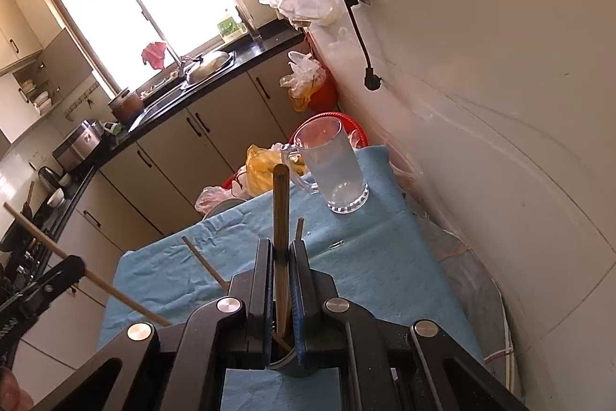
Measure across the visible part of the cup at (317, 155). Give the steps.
True size ~ 17.1 cm
Edges: (304, 124), (343, 213)
Apparent size = sqrt((343 - 304)**2 + (213 - 124)**2) = 97 px
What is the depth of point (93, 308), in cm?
107.5
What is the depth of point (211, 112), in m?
1.467
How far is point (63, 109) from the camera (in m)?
1.786
